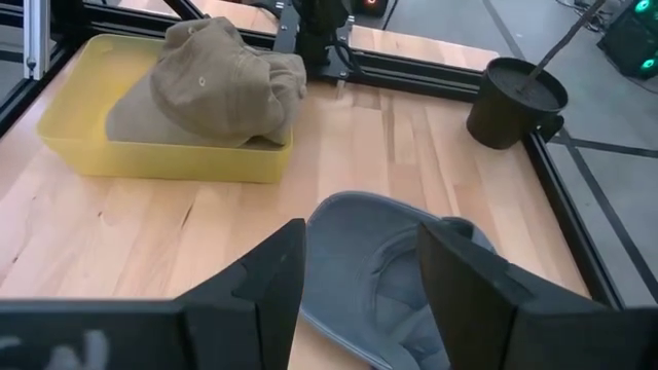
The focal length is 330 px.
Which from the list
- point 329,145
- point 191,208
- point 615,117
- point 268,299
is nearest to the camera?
point 268,299

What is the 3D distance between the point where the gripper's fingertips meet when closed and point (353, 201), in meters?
0.251

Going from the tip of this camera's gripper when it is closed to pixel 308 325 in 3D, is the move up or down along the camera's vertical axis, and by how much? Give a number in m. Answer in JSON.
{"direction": "down", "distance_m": 0.118}

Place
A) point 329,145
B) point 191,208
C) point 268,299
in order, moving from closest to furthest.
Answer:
point 268,299 < point 191,208 < point 329,145

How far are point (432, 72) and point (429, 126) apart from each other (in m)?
0.128

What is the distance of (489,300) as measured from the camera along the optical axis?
6.6cm

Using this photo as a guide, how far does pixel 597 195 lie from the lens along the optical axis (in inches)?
68.95

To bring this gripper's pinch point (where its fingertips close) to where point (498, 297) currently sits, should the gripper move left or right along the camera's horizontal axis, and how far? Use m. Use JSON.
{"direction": "right", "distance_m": 0.022}

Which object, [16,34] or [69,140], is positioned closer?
[69,140]

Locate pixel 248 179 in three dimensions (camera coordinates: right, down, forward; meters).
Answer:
(-0.094, -0.004, 0.400)

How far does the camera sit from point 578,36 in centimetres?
296.6

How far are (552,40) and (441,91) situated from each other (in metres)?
3.004

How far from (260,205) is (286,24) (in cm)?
34.3

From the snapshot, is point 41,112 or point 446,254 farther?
point 41,112

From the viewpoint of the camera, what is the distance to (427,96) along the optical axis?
583 millimetres

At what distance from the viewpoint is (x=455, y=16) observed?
9.025ft

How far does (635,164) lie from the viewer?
1967 mm

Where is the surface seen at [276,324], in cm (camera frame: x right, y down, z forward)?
(-1.1, 3.0, 7.2)

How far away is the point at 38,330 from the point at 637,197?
2.454m

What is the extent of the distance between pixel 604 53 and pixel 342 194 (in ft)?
11.666

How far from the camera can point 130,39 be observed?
43.1 centimetres

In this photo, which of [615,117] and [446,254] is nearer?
[446,254]

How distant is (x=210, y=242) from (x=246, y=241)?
3.7cm

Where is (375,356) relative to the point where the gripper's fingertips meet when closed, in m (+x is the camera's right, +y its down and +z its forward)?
(0.031, 0.128, 0.173)

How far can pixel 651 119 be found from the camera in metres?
2.301

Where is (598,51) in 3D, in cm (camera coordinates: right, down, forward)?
(233.2, -112.3, 284.1)

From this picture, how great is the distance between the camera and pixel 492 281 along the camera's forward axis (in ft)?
0.217
